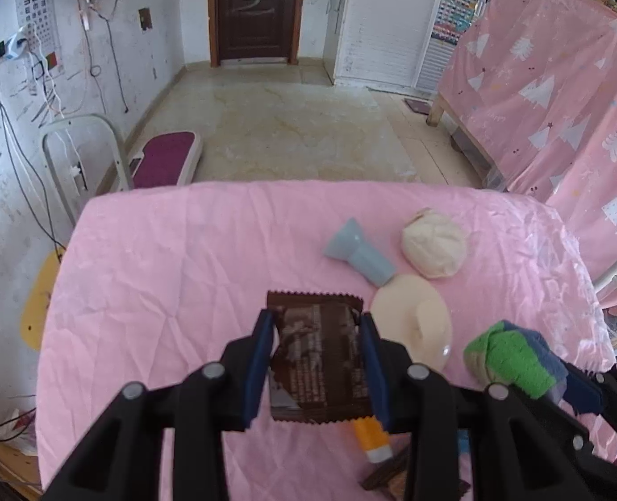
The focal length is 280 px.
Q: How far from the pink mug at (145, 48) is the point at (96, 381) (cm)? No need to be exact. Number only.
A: Can't see any pink mug.
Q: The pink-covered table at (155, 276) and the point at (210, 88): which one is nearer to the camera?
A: pink-covered table at (155, 276)
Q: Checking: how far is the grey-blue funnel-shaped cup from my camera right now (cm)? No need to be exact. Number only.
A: 18
